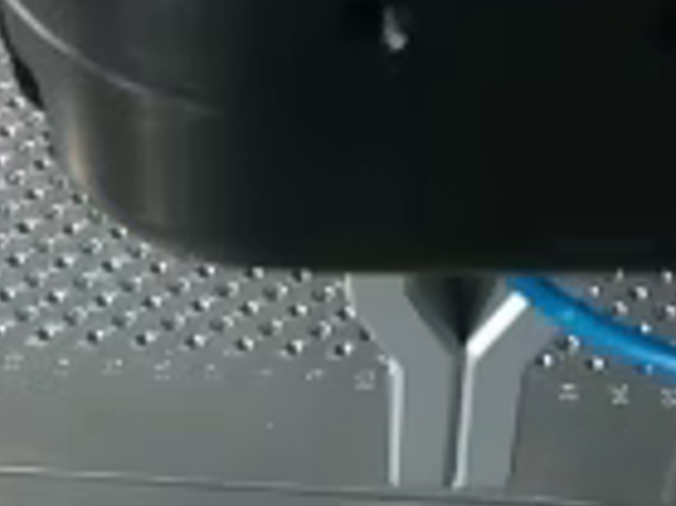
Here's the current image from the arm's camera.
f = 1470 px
1. Is point column 221, row 479 less than 20 centimeters from the camera?
No.
2. Can you tell me which is farther away, point column 46, row 192 or point column 51, row 459?
Point column 46, row 192.
3. what is distance of point column 12, row 318 to the camera
Use cm.
59.8 centimeters.
4. What is the depth value of point column 85, row 386? Use cm.
57.2 centimeters.
5. How far is point column 114, row 474 from where the picture was taken? Use cm.
54.2 centimeters.
6. Estimate the camera's range to point column 133, row 279. Use cm.
61.4 centimeters.
